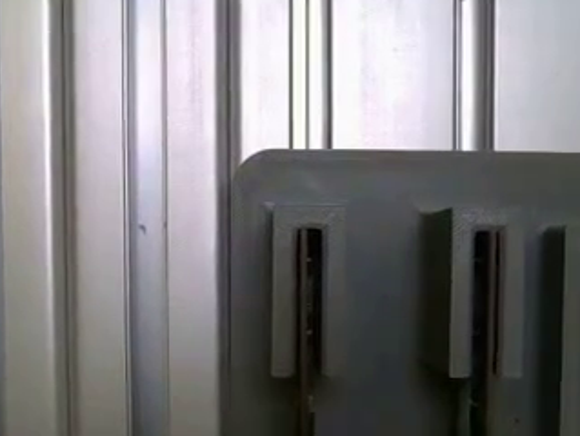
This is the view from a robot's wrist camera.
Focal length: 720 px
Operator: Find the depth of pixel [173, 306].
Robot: 170 millimeters
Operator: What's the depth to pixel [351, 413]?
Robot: 161 millimeters
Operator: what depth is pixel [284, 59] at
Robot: 175 millimeters
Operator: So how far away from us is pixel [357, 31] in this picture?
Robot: 177 millimeters
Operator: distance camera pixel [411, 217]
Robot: 164 millimeters
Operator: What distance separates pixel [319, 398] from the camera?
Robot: 161 millimeters
